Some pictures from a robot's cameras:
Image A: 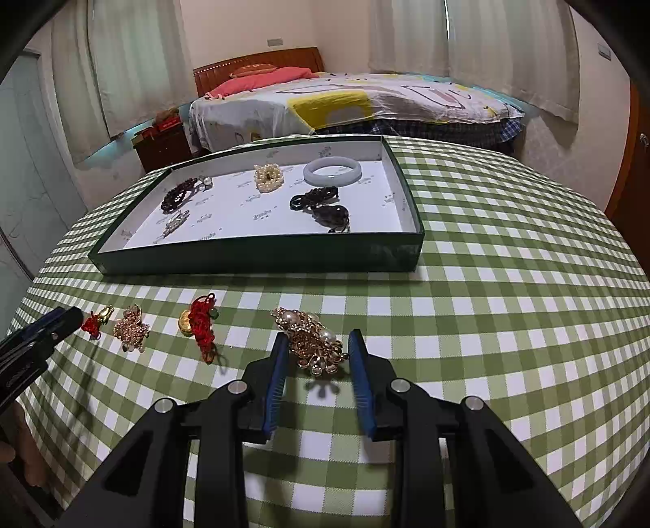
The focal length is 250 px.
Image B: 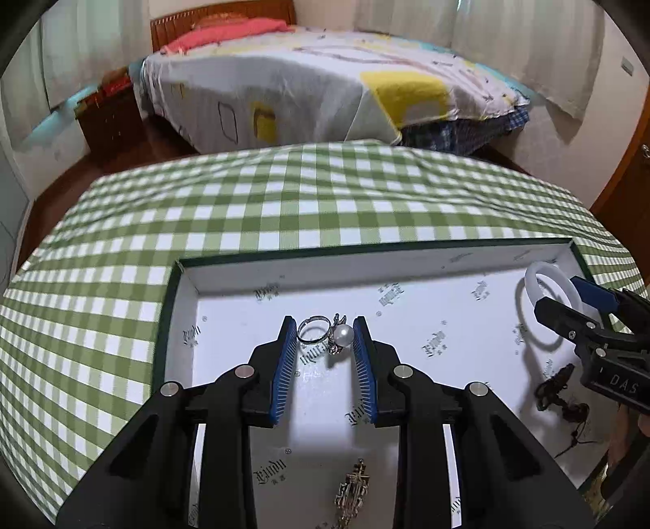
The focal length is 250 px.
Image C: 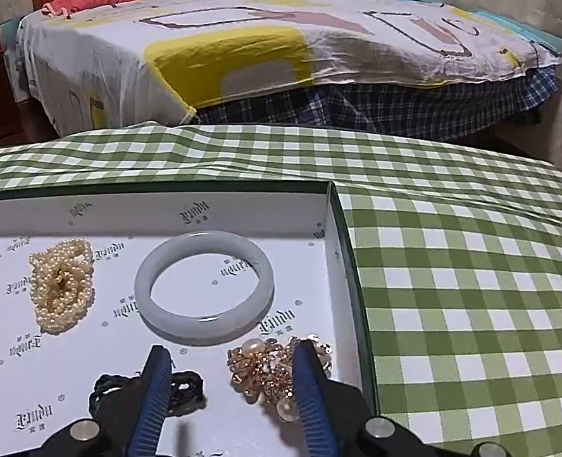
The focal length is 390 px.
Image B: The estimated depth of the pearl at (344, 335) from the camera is 12.4 centimeters.
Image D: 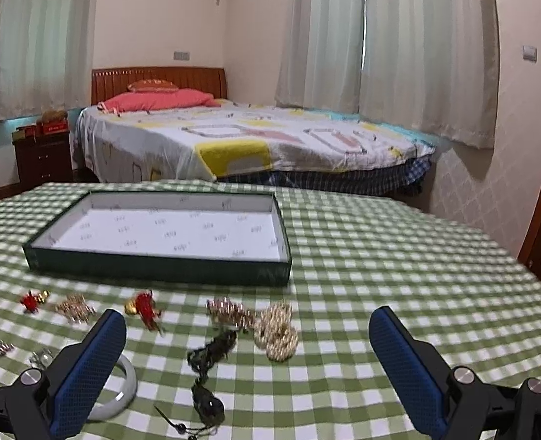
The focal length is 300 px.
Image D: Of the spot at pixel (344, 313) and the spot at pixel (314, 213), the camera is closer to the spot at pixel (344, 313).
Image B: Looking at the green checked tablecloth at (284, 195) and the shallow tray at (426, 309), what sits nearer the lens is the shallow tray.
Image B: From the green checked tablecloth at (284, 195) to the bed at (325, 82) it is 21.2 centimeters.
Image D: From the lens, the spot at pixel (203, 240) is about 40.2 centimeters away.
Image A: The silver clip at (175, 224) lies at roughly 24.7 centimeters from the camera.
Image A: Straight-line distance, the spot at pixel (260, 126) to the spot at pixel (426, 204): 54.7 centimeters.
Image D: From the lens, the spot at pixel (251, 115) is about 162.9 centimeters away.
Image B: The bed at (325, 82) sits 27.8 centimeters from the camera.
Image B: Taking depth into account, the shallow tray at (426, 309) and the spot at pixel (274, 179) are 16.5 centimeters apart.
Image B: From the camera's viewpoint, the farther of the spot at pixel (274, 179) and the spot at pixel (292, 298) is the spot at pixel (274, 179).
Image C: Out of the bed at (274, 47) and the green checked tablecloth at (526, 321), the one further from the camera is the bed.
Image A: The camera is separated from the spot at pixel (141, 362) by 14.0 centimeters.
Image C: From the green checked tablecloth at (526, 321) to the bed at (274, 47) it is 40.9 centimeters.
